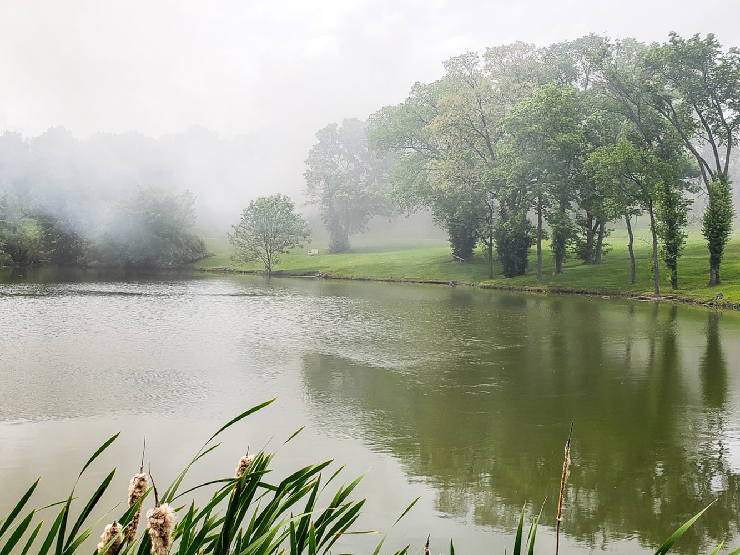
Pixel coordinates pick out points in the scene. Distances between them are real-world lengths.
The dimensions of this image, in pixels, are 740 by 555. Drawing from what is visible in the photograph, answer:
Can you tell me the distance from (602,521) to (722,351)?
13.0 m

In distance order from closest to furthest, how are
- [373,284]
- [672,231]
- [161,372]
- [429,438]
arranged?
[429,438] → [161,372] → [672,231] → [373,284]

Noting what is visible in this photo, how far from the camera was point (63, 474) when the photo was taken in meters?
7.96

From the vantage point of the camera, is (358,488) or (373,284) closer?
(358,488)

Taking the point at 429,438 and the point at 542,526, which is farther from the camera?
the point at 429,438

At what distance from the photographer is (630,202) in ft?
114

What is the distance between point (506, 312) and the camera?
28150 millimetres

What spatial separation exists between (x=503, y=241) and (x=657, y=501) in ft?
119

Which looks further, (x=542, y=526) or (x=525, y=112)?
(x=525, y=112)

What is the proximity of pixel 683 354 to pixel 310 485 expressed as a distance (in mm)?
16771

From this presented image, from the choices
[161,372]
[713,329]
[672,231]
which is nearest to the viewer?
[161,372]

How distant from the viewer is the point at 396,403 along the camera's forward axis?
1232cm

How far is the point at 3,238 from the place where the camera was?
204ft

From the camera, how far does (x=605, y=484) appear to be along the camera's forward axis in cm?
825

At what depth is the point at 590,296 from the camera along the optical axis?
1444 inches

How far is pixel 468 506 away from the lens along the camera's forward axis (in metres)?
7.45

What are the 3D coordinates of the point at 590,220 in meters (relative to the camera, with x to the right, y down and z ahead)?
(12.75, -3.34, 43.68)

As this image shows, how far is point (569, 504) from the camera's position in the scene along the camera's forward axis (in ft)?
24.8

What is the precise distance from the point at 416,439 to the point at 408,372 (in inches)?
208

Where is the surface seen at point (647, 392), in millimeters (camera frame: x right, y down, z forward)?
(4926, 2055, 13476)

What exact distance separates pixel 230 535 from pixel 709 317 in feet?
89.6

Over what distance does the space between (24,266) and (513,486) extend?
64.6m

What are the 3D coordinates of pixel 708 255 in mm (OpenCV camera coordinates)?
(19659, -1310, 44260)
